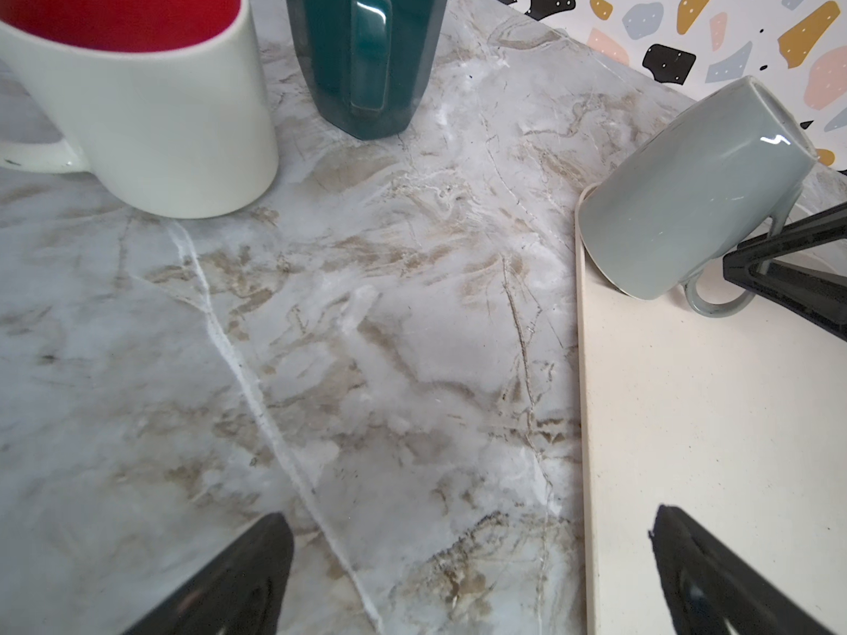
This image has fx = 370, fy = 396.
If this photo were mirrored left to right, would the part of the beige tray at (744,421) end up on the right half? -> No
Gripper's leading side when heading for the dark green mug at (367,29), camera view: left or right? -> Left
